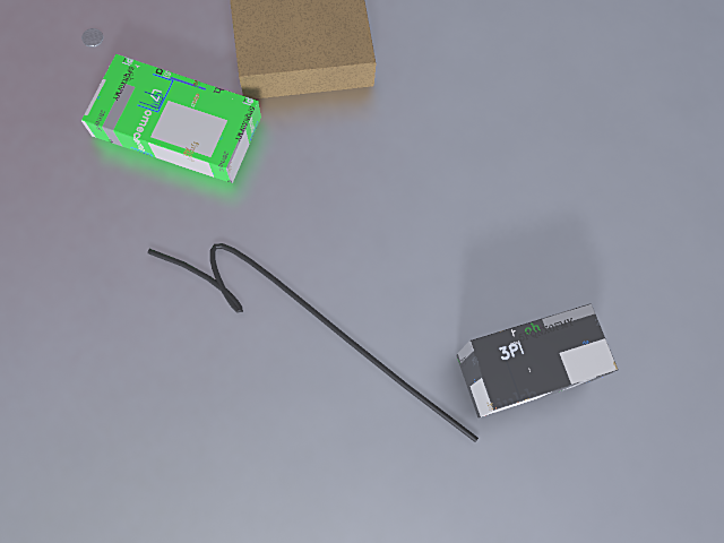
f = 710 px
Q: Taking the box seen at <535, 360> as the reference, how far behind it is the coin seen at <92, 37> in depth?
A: 164 mm.
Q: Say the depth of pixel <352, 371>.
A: 713 mm.
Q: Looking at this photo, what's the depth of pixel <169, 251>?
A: 742 mm.
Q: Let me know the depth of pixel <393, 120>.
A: 796 mm.
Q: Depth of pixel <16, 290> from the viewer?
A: 725 mm.
